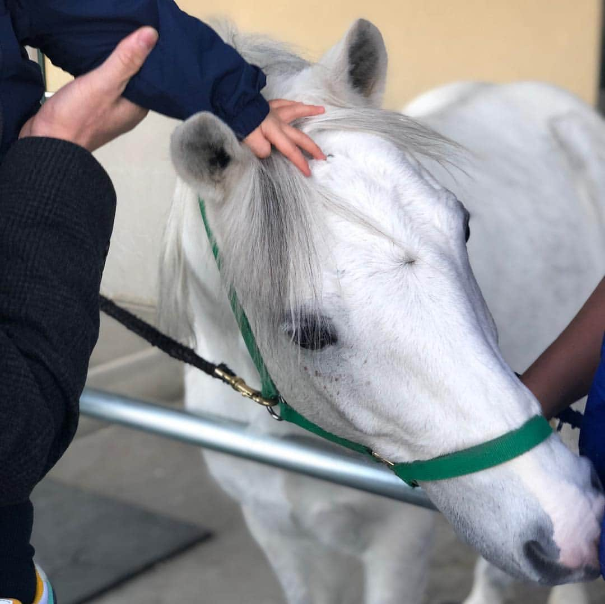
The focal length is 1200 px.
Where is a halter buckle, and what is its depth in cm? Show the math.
Position in the image: (244, 389)
Opposite edges: (214, 369), (273, 406)
Size in pixels = √((273 - 214)² + (406 - 369)²) = 70 px
Physical size ≈ 8.5 cm
Depth = focal length · physical size / size in pixels = 1200 · 8.5 / 70 = 145.7 cm
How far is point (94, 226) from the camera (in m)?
1.11
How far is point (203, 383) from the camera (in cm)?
189.2
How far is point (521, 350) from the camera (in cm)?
200.3
